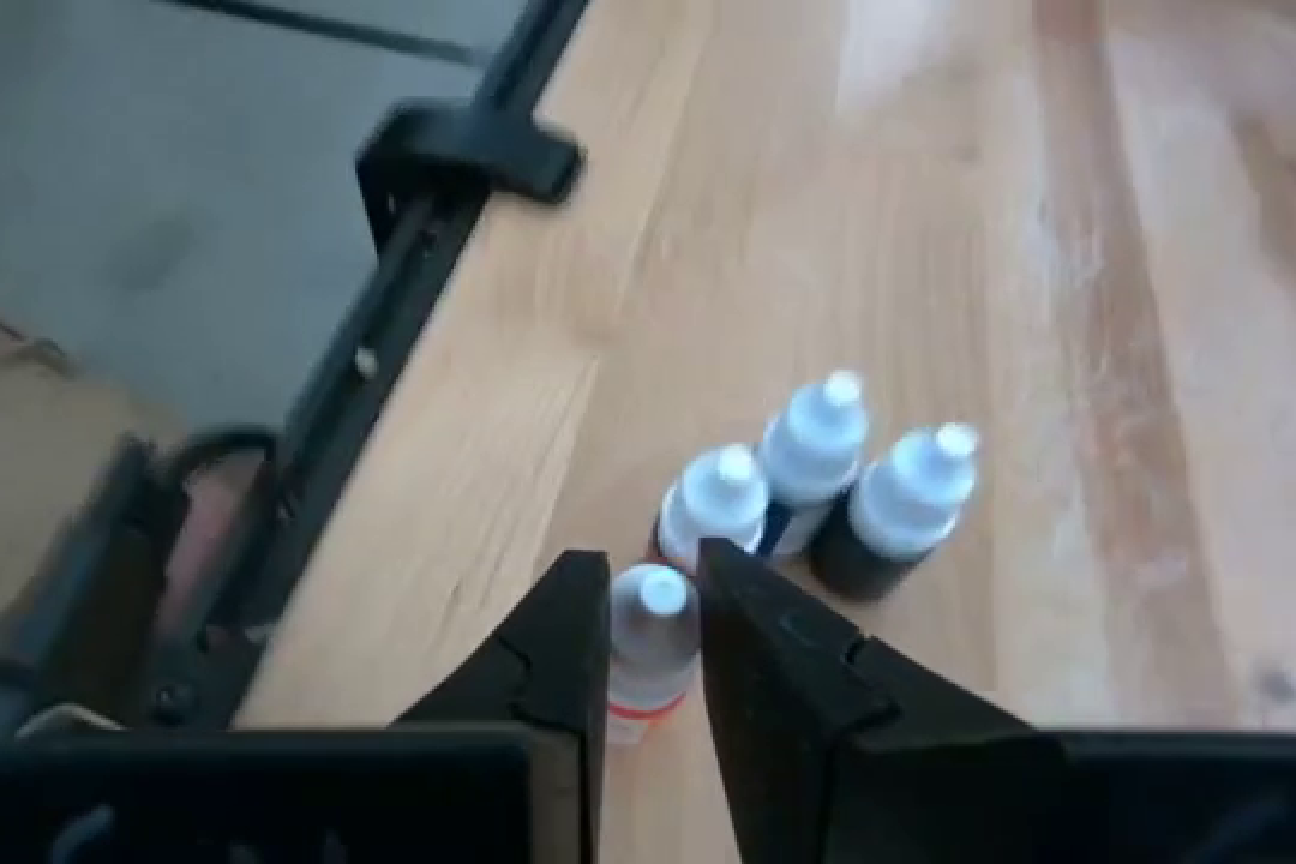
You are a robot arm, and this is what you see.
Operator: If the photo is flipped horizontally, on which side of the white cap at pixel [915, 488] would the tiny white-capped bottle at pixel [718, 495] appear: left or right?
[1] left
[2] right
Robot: [2]
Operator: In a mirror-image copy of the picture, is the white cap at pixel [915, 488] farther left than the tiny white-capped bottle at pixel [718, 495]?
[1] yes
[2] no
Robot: [1]
